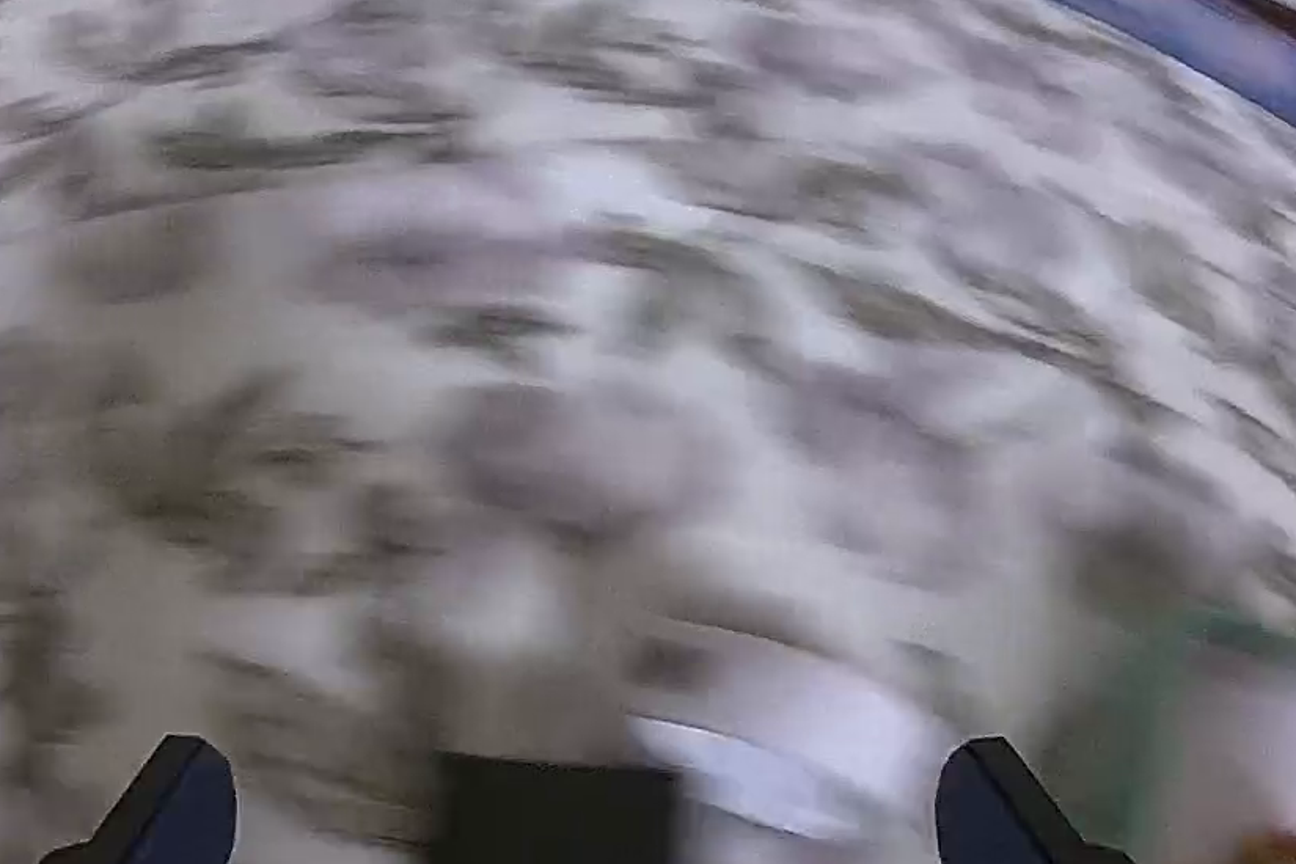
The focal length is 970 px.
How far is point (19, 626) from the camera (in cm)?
19.9
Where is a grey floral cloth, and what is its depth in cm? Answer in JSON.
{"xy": [270, 288], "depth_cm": 24.5}
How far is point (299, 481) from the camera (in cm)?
22.2
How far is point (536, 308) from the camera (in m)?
0.248
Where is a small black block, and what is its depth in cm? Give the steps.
Pixel: (556, 845)
Endpoints: (434, 829), (681, 852)
Apparent span = √((681 - 434)² + (852 - 829)²) = 248 px
True span ≈ 4.2 cm
Depth = focal length × true span / apparent span = 970 × 4.2 / 248 = 16.4 cm
